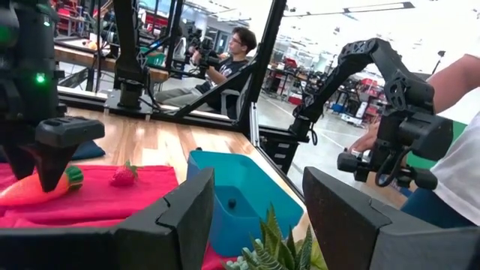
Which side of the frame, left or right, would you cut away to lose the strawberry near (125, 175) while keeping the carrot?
right
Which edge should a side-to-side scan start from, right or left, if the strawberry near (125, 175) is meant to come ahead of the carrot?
right
